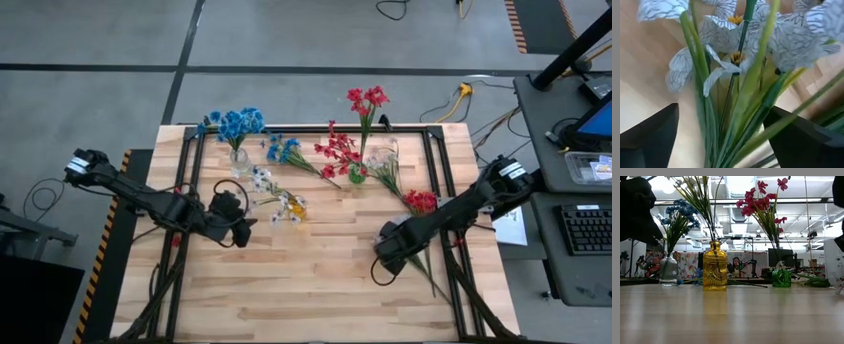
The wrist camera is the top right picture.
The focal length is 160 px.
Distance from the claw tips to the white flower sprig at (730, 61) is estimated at 3.6 cm.
